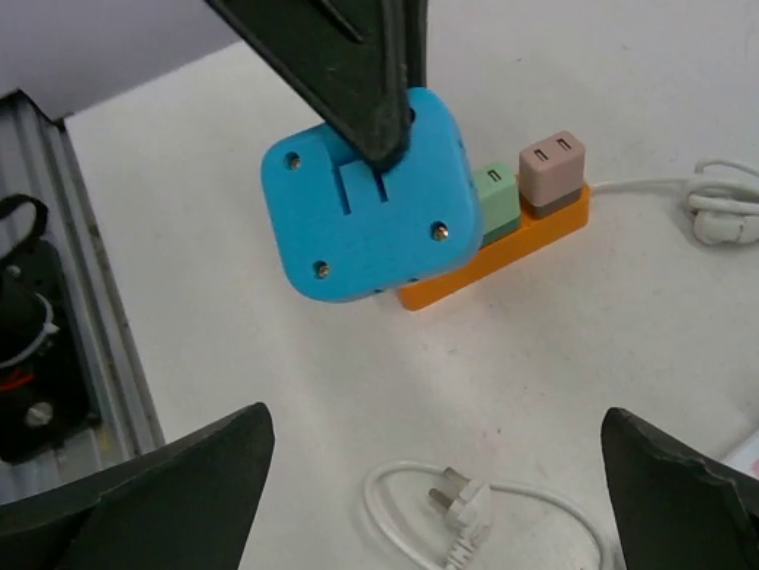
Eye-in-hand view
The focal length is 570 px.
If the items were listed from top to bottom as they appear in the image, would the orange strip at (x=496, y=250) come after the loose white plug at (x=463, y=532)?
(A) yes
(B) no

(B)

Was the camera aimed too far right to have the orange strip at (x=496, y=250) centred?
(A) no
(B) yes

(A)

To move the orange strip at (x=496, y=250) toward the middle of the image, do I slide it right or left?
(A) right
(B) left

(B)

